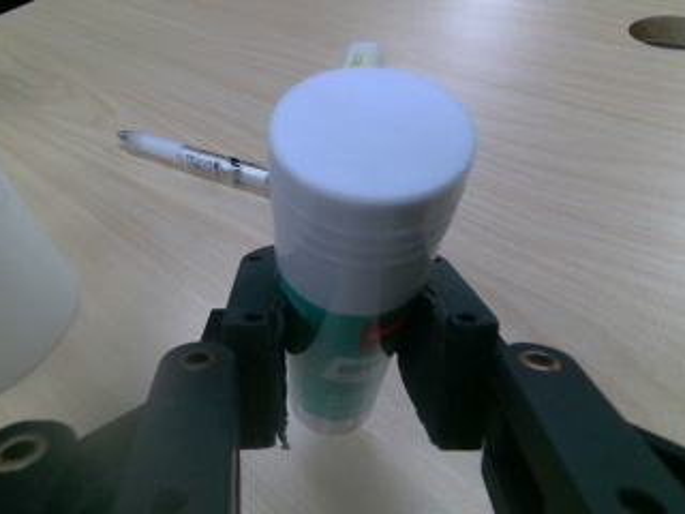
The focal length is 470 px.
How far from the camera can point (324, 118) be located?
6.6 centimetres

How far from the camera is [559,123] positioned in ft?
0.863

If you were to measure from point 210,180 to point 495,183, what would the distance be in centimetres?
14.5

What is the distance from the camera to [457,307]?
7.8cm

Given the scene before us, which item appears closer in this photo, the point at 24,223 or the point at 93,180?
the point at 24,223

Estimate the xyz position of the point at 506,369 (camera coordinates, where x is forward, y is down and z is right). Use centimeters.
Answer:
(7.1, 1.7, 2.4)

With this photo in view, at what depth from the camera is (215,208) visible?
23.0 centimetres

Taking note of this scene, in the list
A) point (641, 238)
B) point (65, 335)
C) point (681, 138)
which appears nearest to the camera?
point (65, 335)

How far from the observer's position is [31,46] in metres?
0.389

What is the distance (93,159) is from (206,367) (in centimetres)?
25.1

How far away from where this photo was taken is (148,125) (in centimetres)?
28.7

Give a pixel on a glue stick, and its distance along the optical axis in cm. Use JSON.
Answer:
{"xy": [364, 230], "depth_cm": 6.3}

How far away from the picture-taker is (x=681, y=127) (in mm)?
254

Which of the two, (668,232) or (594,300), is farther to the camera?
(668,232)

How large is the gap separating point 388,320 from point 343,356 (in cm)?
1.3

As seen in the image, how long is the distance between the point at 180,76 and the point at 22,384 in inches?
9.50

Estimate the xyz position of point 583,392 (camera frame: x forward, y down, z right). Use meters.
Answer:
(0.065, 0.018, 0.032)

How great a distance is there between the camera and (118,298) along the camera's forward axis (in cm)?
19.5
